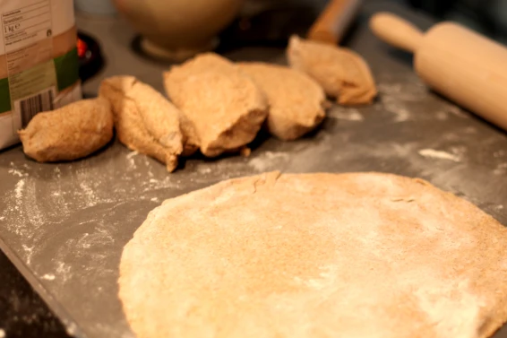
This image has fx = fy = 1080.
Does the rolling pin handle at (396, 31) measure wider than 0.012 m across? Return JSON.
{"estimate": true}
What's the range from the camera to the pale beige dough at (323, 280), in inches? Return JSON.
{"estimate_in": 32}
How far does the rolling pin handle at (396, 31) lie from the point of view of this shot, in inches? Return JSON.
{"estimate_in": 44}
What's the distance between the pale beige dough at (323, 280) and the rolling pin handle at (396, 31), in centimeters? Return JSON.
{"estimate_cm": 40}
